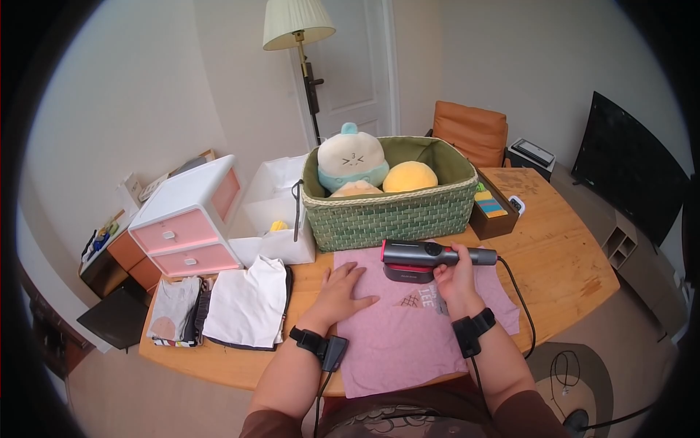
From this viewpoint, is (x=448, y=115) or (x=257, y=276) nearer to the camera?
(x=257, y=276)

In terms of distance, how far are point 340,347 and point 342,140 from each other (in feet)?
1.530

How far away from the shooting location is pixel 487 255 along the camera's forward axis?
394 millimetres

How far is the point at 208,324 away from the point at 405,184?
0.592m

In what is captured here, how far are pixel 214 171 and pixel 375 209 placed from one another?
43.3 cm

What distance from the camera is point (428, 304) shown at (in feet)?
1.414

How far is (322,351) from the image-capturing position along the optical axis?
1.149 ft

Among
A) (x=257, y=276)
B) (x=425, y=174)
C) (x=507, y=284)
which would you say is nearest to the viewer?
(x=507, y=284)

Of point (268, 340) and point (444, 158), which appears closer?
point (268, 340)

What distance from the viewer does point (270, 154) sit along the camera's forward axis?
1.471 m

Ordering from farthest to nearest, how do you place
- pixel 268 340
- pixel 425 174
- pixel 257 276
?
1. pixel 425 174
2. pixel 257 276
3. pixel 268 340

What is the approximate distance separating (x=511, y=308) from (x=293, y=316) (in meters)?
0.478

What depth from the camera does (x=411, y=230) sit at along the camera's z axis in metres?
0.515

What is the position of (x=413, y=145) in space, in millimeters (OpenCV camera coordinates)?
(171, -262, 648)

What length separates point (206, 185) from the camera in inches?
19.43

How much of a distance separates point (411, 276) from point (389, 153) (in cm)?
39.4

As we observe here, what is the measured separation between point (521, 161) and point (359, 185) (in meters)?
1.465

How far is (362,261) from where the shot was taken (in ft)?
1.722

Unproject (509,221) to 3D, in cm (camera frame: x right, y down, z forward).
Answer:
(40.3, -2.1, 50.2)

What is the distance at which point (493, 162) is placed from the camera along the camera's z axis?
4.613 feet

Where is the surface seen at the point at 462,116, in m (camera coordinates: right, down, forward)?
(0.665, -0.723, 1.188)

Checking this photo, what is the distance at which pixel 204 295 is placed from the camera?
18.07 inches

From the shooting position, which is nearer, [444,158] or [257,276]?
[257,276]
